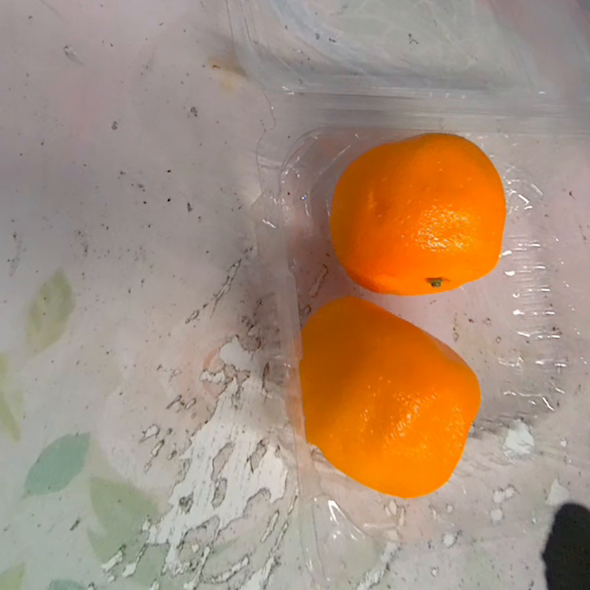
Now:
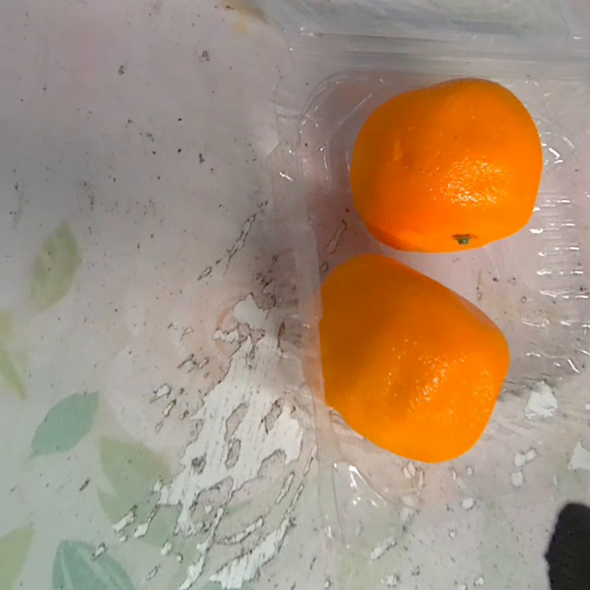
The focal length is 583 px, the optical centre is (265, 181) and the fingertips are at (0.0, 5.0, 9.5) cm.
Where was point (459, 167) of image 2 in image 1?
[427, 215]
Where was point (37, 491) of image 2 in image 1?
[29, 531]
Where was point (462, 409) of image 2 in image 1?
[435, 444]
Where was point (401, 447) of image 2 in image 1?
[379, 483]
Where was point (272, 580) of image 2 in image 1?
out of view
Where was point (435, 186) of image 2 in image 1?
[406, 233]
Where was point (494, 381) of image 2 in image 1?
[464, 417]
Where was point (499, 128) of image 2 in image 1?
[465, 179]
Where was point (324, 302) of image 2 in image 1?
[304, 343]
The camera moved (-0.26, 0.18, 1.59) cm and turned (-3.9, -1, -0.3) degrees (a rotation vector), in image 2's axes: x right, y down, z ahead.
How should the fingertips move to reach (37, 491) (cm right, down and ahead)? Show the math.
Same point in image 1: (29, 531)
Lens distortion: small, but non-square pixels can throw off triangulation
Depth by eye: about 20.5 cm
Right of the camera: about -8.0 cm
Down from the camera: about 10.1 cm
From the fingertips = (right, down, depth) - fingertips = (-8.0, 10.1, 20.5) - (0.0, 5.0, 9.5) = (-8.0, 5.1, 11.0) cm
Would the fingertips close on that exact spot? no
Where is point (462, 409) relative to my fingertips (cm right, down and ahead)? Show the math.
Same point in image 1: (435, 444)
Lens distortion: small
Without the rotation = (435, 444) rotated by (3.9, 1, 0.3) degrees = (440, 400)
Disparity in x = 440 - 462 = -22 px
Pixels from centre = 440 - 265 = 175 px
Depth = (focal length * move right - pixels from centre * move ahead) / disparity = (583 * (-0.26) - 175 * 1.59) / (-22) = (-151.58 - 278.25) / (-22) = -429.83 / (-22) = 19.5 cm
Right of the camera: about 6.6 cm
Down from the camera: about 7.1 cm
From the fingertips = (right, down, depth) - fingertips = (6.6, 7.1, 19.5) - (0.0, 5.0, 9.5) = (6.6, 2.1, 10.0) cm
Would the fingertips close on that exact spot? no
